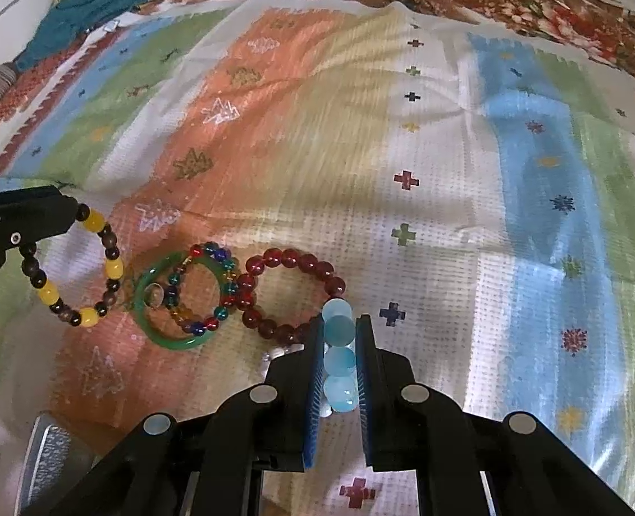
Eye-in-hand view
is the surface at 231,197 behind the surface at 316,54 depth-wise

no

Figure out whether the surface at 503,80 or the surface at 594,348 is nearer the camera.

the surface at 594,348

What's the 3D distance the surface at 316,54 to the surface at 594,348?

41.5 cm

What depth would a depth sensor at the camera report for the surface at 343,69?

34.6 cm

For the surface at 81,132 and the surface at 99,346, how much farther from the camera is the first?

11.7 cm

